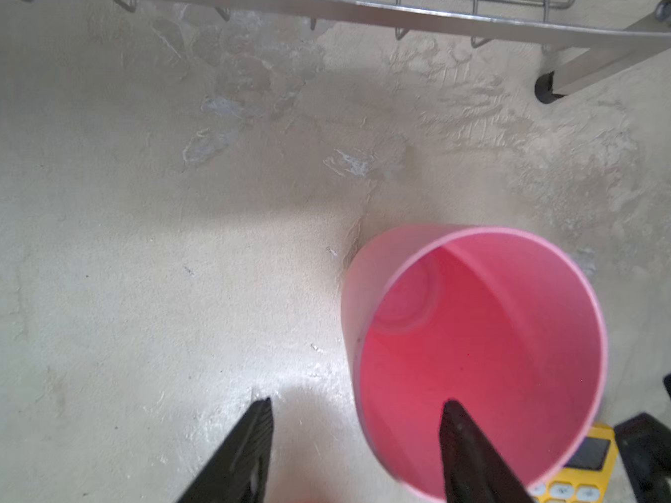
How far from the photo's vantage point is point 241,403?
0.199 metres

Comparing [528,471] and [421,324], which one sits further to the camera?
[421,324]

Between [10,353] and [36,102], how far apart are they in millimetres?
120

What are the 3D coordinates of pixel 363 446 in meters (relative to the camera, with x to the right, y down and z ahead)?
(0.018, 0.110, 0.210)

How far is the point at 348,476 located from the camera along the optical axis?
21.1 cm

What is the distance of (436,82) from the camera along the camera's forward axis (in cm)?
18.5

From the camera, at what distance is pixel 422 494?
100 millimetres

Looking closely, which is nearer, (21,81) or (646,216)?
(21,81)

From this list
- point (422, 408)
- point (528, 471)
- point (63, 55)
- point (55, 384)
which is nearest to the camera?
point (528, 471)

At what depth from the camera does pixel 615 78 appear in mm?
194

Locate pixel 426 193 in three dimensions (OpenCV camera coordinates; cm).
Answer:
(5.4, -3.2, 19.3)

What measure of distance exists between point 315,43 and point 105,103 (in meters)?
0.111

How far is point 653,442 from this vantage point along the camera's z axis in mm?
106

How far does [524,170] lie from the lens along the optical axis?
196 mm

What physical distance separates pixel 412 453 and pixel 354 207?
4.58 inches

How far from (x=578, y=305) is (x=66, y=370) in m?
0.238

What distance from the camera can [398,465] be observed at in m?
0.103

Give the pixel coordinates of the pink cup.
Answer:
[475,334]
